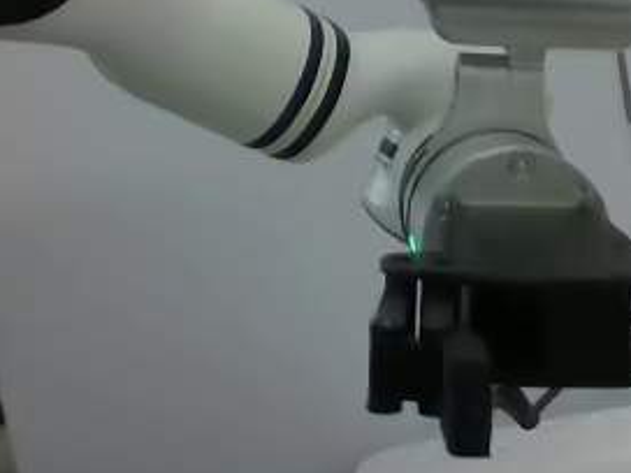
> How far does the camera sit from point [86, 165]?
Approximately 0.856 meters.
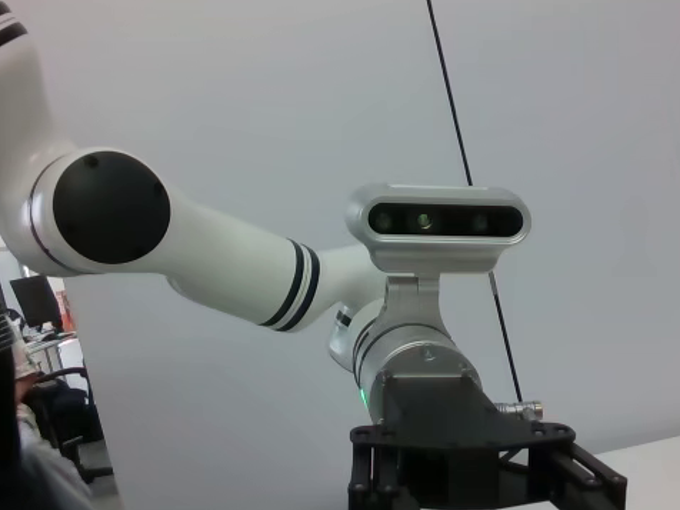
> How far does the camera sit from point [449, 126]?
Approximately 0.817 meters.
